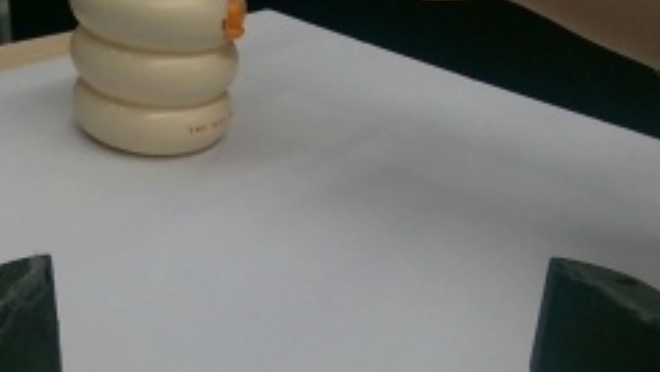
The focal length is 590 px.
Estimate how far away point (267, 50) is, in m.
0.56
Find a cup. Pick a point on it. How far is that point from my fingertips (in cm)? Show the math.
Where the fingertips would meet: at (294, 289), depth ≈ 11.4 cm
Cup: at (153, 50), depth ≈ 32.3 cm
Ahead = object depth - fingertip depth = 32.3 - 11.4 = 20.9 cm
Right of the fingertips ≈ -6.0 cm
Down from the fingertips ≈ -11.7 cm
Straight-line distance = √(ahead² + right² + down²) = √(20.9² + (-6.0)² + (-11.7)²) = 24.7 cm
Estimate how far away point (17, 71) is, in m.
0.44
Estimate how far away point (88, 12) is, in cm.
32.1
